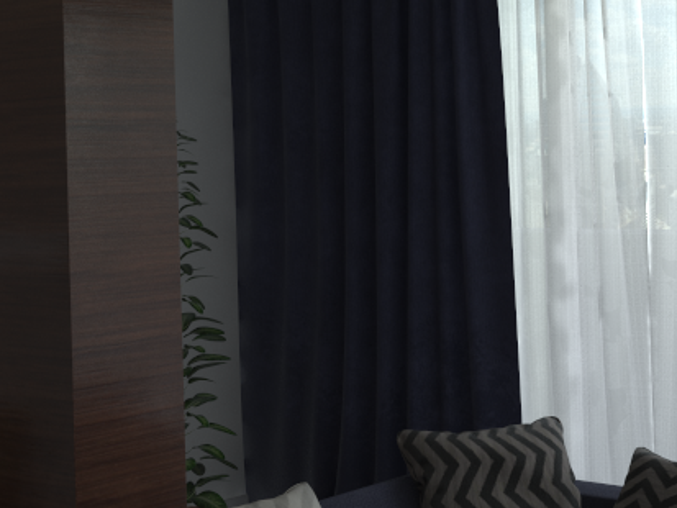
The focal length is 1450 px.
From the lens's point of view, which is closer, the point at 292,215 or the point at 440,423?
the point at 440,423

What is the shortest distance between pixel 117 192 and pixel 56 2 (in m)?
0.67

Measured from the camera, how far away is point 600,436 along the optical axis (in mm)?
5573

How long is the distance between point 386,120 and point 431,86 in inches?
10.3

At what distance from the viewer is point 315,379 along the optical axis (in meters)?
6.49

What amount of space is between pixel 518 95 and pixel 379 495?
1805 mm

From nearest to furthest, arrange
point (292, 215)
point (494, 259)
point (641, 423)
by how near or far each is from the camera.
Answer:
point (641, 423), point (494, 259), point (292, 215)

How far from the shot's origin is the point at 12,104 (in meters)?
5.12

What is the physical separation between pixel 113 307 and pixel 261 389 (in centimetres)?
181

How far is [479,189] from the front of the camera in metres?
5.81

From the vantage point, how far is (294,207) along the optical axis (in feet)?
21.4

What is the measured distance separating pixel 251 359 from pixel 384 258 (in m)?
1.00

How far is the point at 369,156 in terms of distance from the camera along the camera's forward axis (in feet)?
20.5

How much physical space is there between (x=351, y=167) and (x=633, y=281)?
4.68ft

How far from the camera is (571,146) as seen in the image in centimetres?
559

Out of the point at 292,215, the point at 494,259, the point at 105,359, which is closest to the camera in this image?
the point at 105,359

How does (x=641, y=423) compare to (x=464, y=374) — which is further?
(x=464, y=374)

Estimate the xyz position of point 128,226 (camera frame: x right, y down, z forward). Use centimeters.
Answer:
(-71, -10, 511)

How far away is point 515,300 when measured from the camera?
5721mm

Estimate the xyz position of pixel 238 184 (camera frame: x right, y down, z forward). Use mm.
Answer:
(-455, -325, 6797)

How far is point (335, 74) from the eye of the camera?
20.8ft

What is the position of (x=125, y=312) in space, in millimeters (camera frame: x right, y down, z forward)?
(-716, 192, 5111)

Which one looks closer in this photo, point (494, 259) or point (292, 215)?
point (494, 259)
